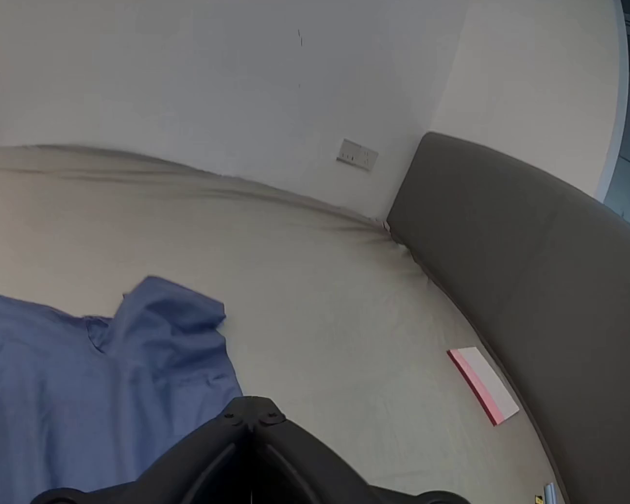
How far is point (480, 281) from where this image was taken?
766mm

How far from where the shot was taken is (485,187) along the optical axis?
81.5 cm

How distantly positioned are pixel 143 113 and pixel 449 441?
1347 mm

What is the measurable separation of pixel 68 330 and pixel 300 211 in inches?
32.93

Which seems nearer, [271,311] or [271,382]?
[271,382]

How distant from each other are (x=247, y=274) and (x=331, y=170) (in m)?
0.80

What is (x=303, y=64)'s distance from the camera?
37.38 inches

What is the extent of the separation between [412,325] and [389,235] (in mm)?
641

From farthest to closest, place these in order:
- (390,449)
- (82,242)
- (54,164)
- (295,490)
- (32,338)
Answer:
1. (54,164)
2. (82,242)
3. (390,449)
4. (32,338)
5. (295,490)

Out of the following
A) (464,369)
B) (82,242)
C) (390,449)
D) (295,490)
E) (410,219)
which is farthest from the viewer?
(410,219)

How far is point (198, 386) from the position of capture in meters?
0.28

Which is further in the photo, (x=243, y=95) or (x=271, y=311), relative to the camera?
(x=243, y=95)

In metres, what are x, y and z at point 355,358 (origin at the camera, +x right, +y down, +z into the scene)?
(0.074, 0.176, 0.442)

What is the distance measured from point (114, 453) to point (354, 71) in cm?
131.4

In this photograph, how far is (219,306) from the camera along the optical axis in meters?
0.37

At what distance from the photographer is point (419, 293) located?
0.80 m

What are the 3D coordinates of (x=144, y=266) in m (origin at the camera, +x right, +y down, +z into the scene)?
(-0.298, 0.021, 0.421)

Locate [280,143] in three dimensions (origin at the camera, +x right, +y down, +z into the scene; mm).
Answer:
(-128, -449, 1084)

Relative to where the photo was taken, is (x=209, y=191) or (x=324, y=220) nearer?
(x=209, y=191)

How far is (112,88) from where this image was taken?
0.78m

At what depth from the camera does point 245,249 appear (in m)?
0.61

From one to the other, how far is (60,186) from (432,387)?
104.5cm

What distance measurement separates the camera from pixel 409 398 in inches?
16.08
